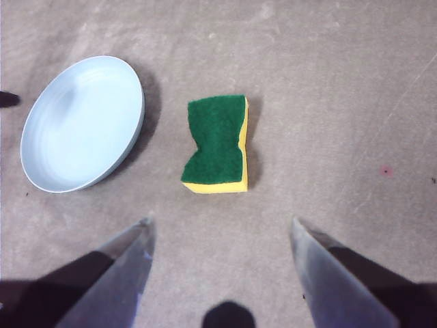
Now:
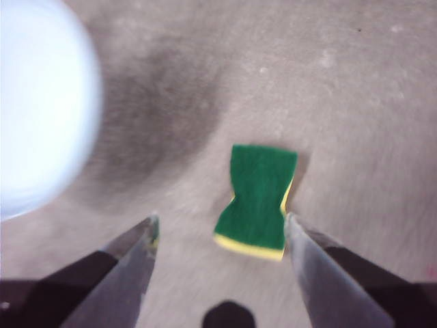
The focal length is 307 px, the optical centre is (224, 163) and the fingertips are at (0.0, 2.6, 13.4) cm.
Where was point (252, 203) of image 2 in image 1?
[210, 147]
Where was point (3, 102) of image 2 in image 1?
out of view
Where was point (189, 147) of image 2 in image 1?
[156, 119]
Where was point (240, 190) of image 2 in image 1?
[199, 139]
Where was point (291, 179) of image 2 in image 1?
[244, 119]
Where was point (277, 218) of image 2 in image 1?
[234, 153]
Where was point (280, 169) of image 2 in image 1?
[231, 111]
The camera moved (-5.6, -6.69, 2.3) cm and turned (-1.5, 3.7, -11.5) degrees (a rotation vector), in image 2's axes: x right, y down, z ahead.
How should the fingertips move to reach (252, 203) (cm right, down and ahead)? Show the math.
Match in image 1: (210, 147)
Lens distortion: small
Without the rotation = (210, 147) rotated by (1.5, -3.7, 11.5) degrees = (194, 134)
Disparity in y = 134 − 203 = -69 px
Pixels from centre = 134 − 163 = -29 px
Depth = (focal length × move down − pixels from centre × move ahead) ÷ disparity = (307 × (-6.69) − (-29) × 2.3) ÷ (-69) = (-2053.83 − (-66.7)) ÷ (-69) = -1987.13 ÷ (-69) = 28.8 cm
Right of the camera = (x − centre x) × depth ÷ focal length = (252 − 224) × 28.8 ÷ 307 = 2.6 cm
Down from the camera = (y − centre y) × depth ÷ focal length = (203 − 163) × 28.8 ÷ 307 = 3.8 cm
From the fingertips = (right, down, depth) − fingertips = (2.6, 3.8, 28.8) − (0.0, 2.6, 13.4) = (2.6, 1.2, 15.4) cm
Would closing now pinch that exact spot? no
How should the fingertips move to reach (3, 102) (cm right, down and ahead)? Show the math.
Match in image 1: out of view, so can't triangulate
Depth by eye ≈ 26.3 cm
Right of the camera = (x − centre x) × depth ÷ focal length = (3 − 224) × 26.3 ÷ 307 = -18.9 cm
Down from the camera = (y − centre y) × depth ÷ focal length = (102 − 163) × 26.3 ÷ 307 = -5.2 cm
From the fingertips = (right, down, depth) − fingertips = (-18.9, -5.2, 26.3) − (0.0, 2.6, 13.4) = (-18.9, -7.8, 12.9) cm
Would closing now pinch that exact spot? no
